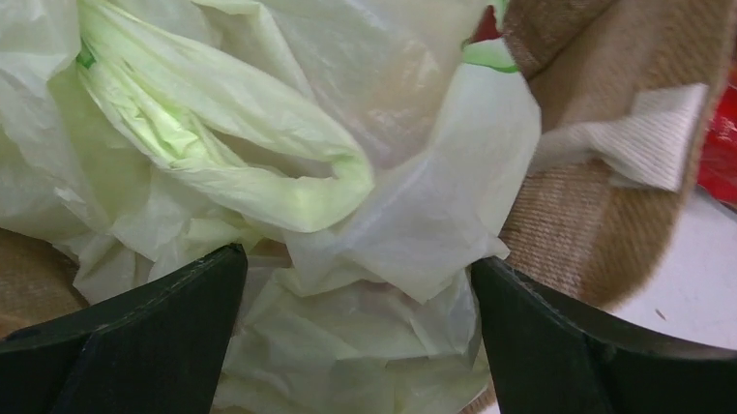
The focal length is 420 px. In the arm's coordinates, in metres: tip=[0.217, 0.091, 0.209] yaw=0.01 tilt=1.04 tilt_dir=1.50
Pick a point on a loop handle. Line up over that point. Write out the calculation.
Loop handle: at (290, 198)
Spot straight below the gripper: (355, 257)
Gap right in the image ≈ -0.021 m
Gap up in the image ≈ 0.014 m
Image right, in the arm's axes = (cos(yaw), sin(yaw)) = (cos(0.01), sin(0.01)) = (1.000, 0.010)
Image up, in the arm's axes = (-sin(yaw), cos(yaw)) = (-0.010, 1.000)
Move = gap right × image right + gap up × image up = -0.021 × (1.000, 0.010) + 0.014 × (-0.010, 1.000) = (-0.021, 0.014) m
Target = tip + move = (0.217, 0.091) + (-0.021, 0.014) = (0.196, 0.105) m
Length of the move = √((-0.021)² + 0.014²) = 0.025 m
Lined up before moving (within 0.02 m)? 0.025 ≥ 0.02, so no
